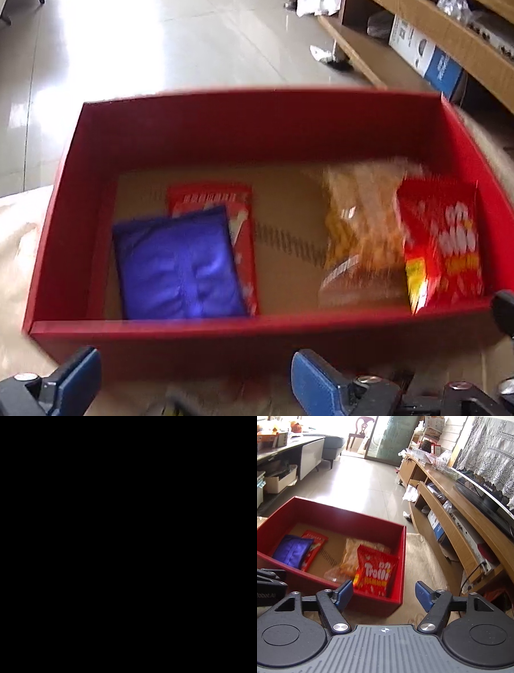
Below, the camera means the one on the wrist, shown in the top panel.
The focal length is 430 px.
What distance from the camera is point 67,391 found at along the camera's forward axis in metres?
0.09

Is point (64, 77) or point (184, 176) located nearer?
point (184, 176)

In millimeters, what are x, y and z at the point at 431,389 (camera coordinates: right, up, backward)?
(103, -100, -211)

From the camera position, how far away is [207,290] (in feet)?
0.76

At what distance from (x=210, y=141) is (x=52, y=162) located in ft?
1.74

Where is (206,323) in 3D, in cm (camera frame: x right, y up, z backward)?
(-2.1, -4.8, -17.2)

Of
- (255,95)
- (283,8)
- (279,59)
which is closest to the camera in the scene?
(255,95)

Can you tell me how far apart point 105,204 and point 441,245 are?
227 millimetres

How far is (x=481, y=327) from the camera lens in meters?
0.20

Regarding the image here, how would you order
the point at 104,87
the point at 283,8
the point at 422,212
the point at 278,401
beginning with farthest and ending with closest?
the point at 283,8
the point at 104,87
the point at 422,212
the point at 278,401

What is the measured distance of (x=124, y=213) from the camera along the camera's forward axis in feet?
0.95

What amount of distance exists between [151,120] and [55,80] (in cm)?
78.8

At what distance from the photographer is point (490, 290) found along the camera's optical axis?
24.7 cm

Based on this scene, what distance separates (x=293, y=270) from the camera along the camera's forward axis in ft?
0.89

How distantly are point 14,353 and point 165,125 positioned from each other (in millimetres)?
187

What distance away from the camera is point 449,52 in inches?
22.48

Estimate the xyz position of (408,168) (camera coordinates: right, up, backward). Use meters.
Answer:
(0.110, 0.030, -0.293)

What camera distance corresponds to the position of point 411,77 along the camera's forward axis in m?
0.76

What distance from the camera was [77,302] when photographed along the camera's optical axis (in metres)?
0.22

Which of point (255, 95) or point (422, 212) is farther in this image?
point (255, 95)

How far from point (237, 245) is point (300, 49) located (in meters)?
0.92

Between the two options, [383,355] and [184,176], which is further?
[184,176]

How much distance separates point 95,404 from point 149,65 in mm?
906
